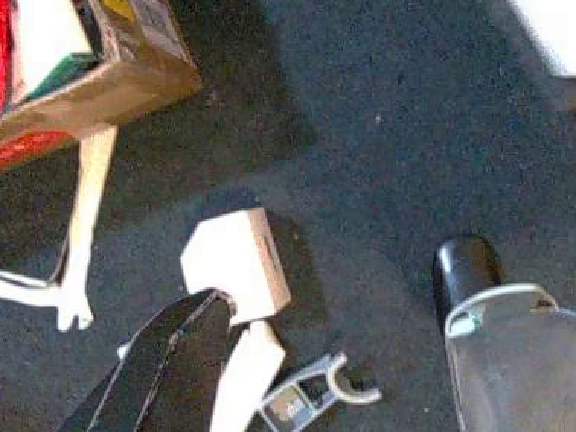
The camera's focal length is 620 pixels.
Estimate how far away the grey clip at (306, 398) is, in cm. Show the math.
Real size: about 9.6 cm
Edge pixels: (262, 418), (348, 380)
Size in pixels = sqrt((348 - 262)^2 + (418 - 380)^2) = 94 px
Distance from the camera = focal length * real size / size in pixels = 620 * 9.6 / 94 = 63.3 cm
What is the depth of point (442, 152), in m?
0.625
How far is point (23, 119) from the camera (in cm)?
48.4
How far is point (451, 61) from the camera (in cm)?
61.5
